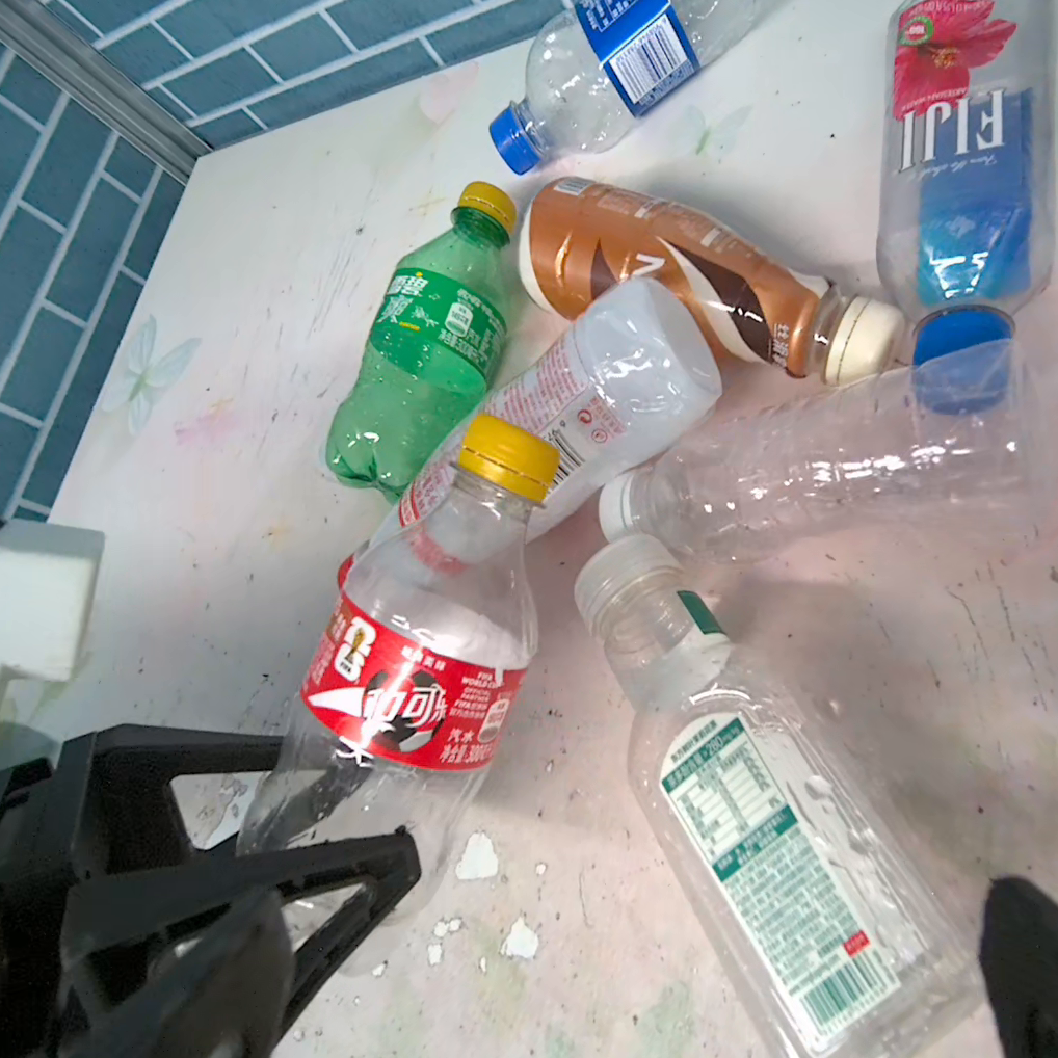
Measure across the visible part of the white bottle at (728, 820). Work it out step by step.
Physical span ≈ 5.6 cm
Edge pixels: (665, 856), (843, 756)
Apparent span = √((843 − 665)² + (856 − 756)²) = 204 px
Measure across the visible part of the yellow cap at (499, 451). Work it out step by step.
Physical span ≈ 2.9 cm
Edge pixels: (465, 436), (554, 477)
Apparent span = √((554 − 465)² + (477 − 436)²) = 98 px
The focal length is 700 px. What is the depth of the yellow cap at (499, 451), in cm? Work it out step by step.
Depth = focal length × physical span / apparent span = 700 × 2.9 / 98 = 20.7 cm
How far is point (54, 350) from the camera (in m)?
0.607
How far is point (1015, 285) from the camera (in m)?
0.239
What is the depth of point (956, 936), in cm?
16.4
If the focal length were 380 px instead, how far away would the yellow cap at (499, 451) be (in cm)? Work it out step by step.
Depth = focal length × physical span / apparent span = 380 × 2.9 / 98 = 11.2 cm
